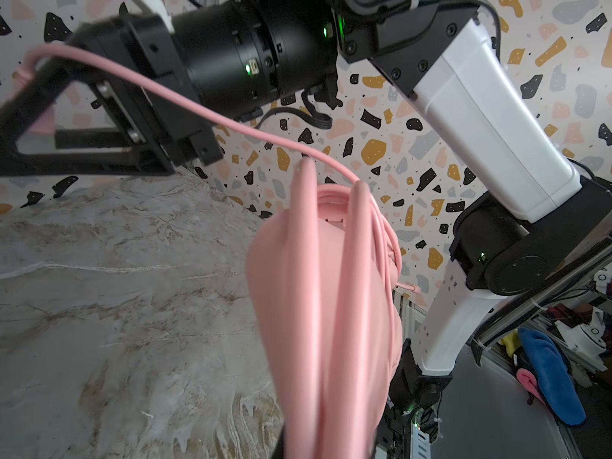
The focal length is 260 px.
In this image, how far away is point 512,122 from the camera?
19.4 centimetres

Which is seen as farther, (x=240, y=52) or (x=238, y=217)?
(x=238, y=217)

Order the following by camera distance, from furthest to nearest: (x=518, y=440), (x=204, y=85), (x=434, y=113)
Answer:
1. (x=518, y=440)
2. (x=434, y=113)
3. (x=204, y=85)

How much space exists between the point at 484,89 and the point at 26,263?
0.636m

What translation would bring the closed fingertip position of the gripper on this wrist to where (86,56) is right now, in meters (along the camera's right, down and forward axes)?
(-0.100, -0.124, 0.030)

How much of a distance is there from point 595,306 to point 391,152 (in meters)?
1.042

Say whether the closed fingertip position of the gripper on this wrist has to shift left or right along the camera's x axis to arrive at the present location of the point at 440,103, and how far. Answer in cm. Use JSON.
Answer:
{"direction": "right", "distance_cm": 9.2}

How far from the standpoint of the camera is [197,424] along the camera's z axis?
1.180 ft

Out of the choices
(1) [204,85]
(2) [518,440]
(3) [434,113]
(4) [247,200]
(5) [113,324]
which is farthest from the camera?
(4) [247,200]

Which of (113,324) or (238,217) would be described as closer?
(113,324)

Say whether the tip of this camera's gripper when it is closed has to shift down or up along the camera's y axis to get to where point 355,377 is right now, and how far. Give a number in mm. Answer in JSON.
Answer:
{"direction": "up", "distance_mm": 26}

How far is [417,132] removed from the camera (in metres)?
0.611

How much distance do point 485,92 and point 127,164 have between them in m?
0.239

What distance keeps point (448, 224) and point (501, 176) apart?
0.484 m

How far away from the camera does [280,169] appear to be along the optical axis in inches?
30.04

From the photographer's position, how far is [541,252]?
0.242 metres

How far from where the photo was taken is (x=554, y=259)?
0.244 meters

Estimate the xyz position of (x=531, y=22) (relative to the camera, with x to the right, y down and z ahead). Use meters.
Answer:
(0.432, -0.369, 0.479)

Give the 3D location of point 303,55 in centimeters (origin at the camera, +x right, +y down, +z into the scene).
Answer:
(0.0, -10.7, 17.5)

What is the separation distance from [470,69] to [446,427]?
0.614m

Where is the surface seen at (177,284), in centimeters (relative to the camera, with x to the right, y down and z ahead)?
(-24.3, 10.0, 50.8)

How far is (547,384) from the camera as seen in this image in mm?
654

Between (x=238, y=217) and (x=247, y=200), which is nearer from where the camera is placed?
(x=238, y=217)

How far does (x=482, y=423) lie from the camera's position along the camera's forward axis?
539 mm

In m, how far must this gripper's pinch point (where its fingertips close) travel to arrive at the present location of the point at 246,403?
0.382

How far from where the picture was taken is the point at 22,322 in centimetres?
37.7

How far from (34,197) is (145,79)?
605mm
